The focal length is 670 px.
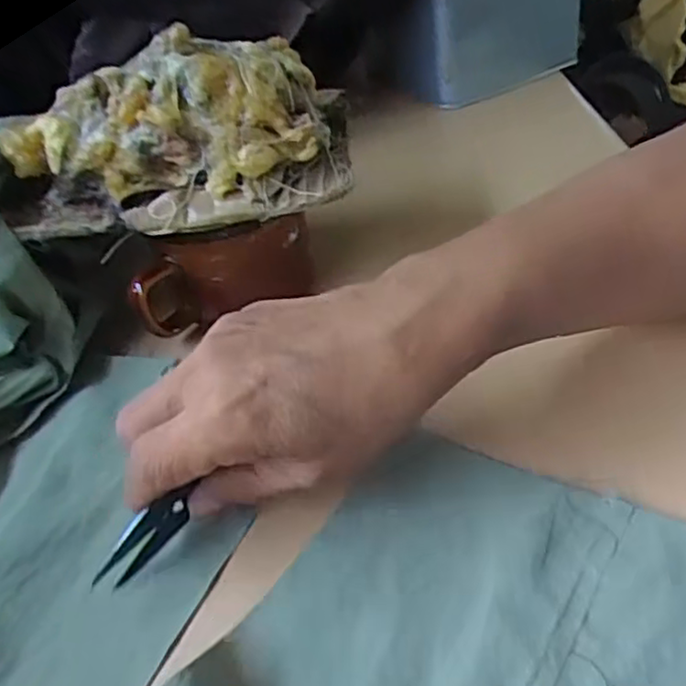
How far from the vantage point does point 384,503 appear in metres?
0.246

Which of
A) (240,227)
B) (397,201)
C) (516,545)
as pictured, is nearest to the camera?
(516,545)

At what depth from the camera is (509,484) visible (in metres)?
0.246

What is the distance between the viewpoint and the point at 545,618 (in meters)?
0.205

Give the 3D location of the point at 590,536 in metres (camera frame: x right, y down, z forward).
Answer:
(0.084, 0.066, 0.224)

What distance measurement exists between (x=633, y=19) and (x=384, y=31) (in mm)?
974

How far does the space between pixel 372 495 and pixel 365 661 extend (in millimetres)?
61

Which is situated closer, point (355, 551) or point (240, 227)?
point (355, 551)

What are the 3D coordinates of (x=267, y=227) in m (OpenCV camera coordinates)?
(-0.034, -0.053, 0.313)

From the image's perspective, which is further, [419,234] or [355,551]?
[419,234]

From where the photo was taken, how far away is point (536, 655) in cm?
19.6

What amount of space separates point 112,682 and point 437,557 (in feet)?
0.362

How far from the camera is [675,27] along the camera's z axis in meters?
1.261

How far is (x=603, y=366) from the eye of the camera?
0.918ft

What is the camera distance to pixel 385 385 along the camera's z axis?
20.8 cm

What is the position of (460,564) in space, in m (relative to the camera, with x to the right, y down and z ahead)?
(0.040, 0.075, 0.225)

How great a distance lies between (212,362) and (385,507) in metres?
0.086

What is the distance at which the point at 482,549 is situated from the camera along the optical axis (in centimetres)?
22.8

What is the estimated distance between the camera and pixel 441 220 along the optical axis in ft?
1.374

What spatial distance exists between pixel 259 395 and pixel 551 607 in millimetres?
113

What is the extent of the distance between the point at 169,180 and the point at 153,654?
193 mm

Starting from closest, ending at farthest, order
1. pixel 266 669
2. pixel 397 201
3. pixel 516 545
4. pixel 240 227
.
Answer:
pixel 266 669
pixel 516 545
pixel 240 227
pixel 397 201

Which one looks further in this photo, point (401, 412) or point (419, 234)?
point (419, 234)
